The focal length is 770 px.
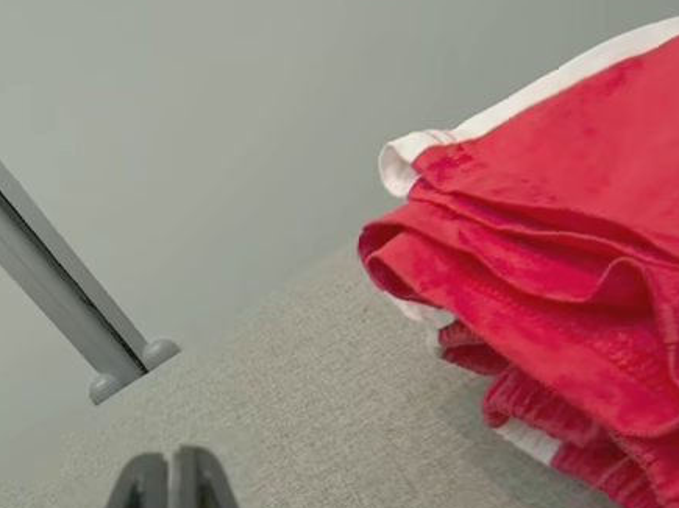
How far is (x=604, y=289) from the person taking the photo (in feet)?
0.592

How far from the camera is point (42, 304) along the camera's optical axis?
76.3cm

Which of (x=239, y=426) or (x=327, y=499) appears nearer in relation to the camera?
(x=327, y=499)

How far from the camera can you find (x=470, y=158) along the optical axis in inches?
9.88

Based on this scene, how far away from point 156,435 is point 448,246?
21.2 cm

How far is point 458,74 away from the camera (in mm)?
801

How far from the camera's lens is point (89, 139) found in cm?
72.1

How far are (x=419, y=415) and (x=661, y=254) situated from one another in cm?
12.6

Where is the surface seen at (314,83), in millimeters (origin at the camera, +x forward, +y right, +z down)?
(765, -28, -154)

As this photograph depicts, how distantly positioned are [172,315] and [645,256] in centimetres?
67.0

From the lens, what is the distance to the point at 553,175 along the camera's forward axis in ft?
0.764

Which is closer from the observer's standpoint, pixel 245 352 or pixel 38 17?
pixel 245 352

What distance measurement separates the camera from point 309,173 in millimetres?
793

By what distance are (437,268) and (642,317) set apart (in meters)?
0.053

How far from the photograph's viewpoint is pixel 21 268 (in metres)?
0.745

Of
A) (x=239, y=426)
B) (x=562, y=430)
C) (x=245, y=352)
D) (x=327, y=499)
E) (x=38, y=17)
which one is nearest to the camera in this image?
(x=562, y=430)

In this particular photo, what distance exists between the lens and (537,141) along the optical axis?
0.247m

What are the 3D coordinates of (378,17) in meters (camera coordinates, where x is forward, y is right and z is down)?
(0.761, 0.028, -0.206)

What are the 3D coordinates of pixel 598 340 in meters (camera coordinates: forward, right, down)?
(0.183, 0.055, 0.020)

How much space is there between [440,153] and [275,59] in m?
0.525

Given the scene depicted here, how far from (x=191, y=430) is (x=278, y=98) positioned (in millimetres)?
462

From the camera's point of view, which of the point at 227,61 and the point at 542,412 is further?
the point at 227,61

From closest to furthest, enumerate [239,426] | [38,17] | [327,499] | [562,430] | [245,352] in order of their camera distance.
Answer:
[562,430], [327,499], [239,426], [245,352], [38,17]
